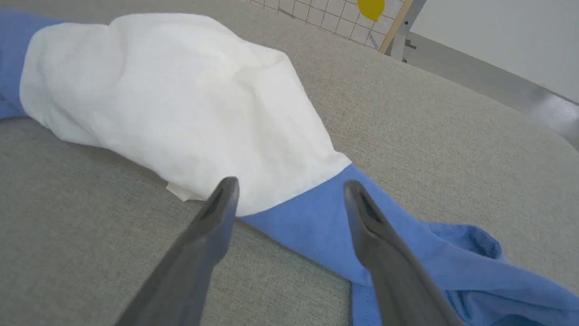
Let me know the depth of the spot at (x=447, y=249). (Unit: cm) ~18.8 cm
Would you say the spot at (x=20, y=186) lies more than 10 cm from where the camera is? Yes
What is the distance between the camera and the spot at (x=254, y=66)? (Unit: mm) ~177 mm
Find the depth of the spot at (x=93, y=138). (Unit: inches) ~6.5 in
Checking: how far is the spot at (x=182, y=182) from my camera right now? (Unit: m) ~0.157 m
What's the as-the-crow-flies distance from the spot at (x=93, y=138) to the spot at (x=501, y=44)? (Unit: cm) ~111.2 cm
